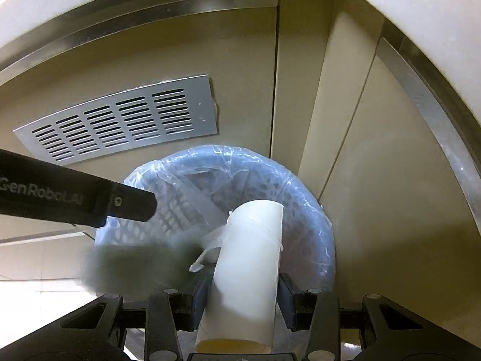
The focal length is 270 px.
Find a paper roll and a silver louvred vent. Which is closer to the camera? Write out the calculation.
Paper roll: at (237, 322), depth ~ 10.8 cm
Silver louvred vent: at (169, 110), depth ~ 24.2 cm
Depths: 10.8 < 24.2
Closer to the camera: paper roll
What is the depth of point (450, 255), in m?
0.093
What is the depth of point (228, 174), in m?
0.307
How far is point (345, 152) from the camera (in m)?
0.205
